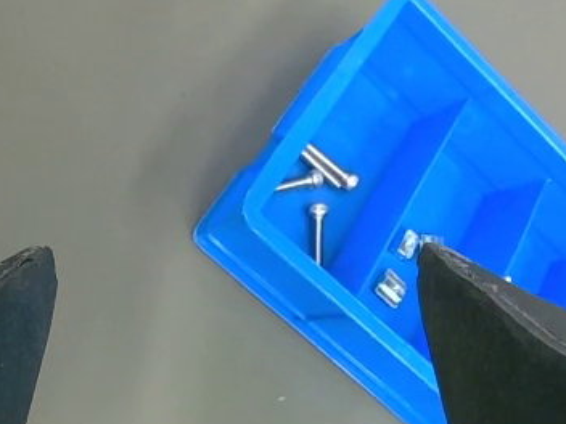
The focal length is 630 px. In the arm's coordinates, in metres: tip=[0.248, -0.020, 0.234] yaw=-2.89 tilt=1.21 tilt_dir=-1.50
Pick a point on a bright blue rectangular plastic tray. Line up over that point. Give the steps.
Bright blue rectangular plastic tray: at (455, 161)
Spot straight below the gripper: (65, 321)
Gap right in the image ≈ 0.277 m
Gap up in the image ≈ 0.127 m
Image right, in the arm's axes = (cos(yaw), sin(yaw)) = (cos(-2.89), sin(-2.89)) = (-0.969, -0.249)
Image up, in the arm's axes = (-sin(yaw), cos(yaw)) = (0.249, -0.969)
Move = gap right × image right + gap up × image up = 0.277 × (-0.969, -0.249) + 0.127 × (0.249, -0.969) = (-0.237, -0.192) m
Goal = tip + move = (0.248, -0.020) + (-0.237, -0.192) = (0.011, -0.212) m
Length of the move = √((-0.237)² + (-0.192)²) = 0.305 m
Lined up already (within 0.02 m)? 0.305 ≥ 0.02, so no
